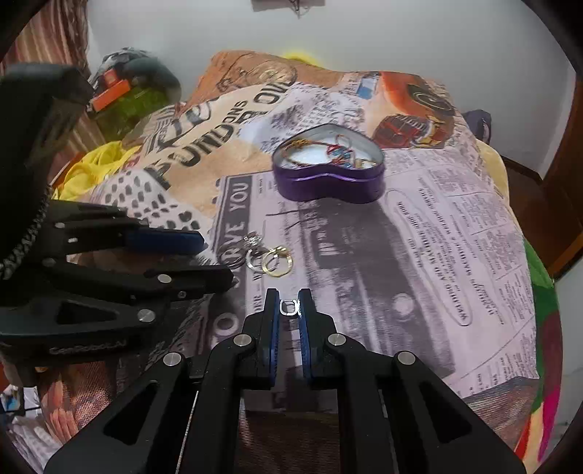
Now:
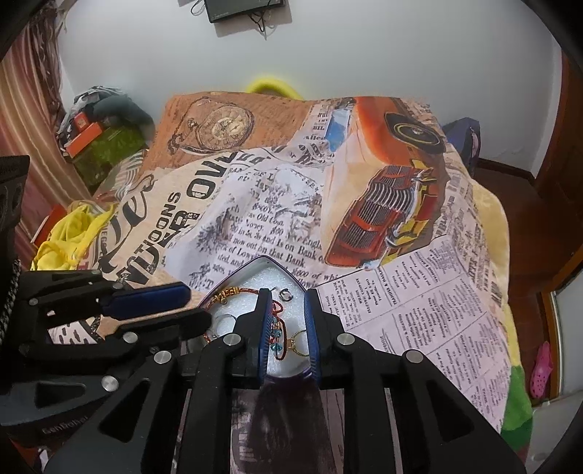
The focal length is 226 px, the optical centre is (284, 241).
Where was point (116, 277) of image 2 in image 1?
[182, 150]
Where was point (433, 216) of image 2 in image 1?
[444, 139]
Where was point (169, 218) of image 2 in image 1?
[236, 116]
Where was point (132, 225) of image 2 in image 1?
[194, 123]
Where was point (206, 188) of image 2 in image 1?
[271, 98]
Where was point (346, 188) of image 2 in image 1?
[380, 110]
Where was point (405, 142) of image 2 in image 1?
[422, 105]
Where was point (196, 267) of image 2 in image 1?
[268, 138]
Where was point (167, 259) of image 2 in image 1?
[241, 131]
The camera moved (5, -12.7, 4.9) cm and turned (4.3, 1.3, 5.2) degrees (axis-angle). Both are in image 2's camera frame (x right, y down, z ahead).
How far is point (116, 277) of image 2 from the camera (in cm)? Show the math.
Same point in image 1: (182, 150)
Lens distortion: too large to triangulate
Depth ≈ 20.6 cm
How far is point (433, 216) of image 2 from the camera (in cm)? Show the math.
Same point in image 1: (444, 139)
Lens distortion: too large to triangulate
Depth ≈ 21.5 cm
